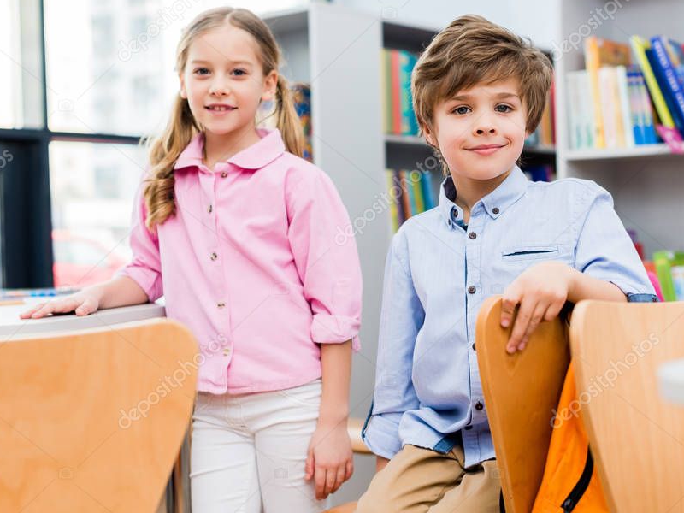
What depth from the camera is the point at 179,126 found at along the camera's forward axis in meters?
1.72

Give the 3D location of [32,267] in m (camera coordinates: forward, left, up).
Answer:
(2.77, 0.96, -0.03)

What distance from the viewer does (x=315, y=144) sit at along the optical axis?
8.64ft

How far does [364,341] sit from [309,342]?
1.28 meters

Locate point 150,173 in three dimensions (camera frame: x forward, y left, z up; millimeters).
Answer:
(1673, 358, 156)

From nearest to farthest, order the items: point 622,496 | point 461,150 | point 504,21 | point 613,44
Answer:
point 622,496
point 461,150
point 613,44
point 504,21

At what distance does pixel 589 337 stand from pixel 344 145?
1833 millimetres

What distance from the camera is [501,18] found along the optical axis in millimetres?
3765

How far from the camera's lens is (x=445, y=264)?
1.43 meters

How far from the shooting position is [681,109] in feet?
8.13

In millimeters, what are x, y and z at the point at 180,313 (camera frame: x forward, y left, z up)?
(1570, 282, -99)

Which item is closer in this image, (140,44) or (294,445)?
(294,445)

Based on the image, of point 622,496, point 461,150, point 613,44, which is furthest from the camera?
point 613,44

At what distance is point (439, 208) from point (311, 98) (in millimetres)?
1247

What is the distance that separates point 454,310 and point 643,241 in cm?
168

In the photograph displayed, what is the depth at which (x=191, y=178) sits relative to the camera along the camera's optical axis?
1634 millimetres

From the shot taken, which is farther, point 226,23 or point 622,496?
point 226,23

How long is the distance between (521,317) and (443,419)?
42 cm

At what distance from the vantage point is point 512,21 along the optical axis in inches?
148

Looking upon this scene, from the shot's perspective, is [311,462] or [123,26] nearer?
[311,462]

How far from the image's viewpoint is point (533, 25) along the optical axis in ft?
12.1

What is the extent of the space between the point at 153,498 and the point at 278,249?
643 mm

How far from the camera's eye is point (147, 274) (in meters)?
1.67
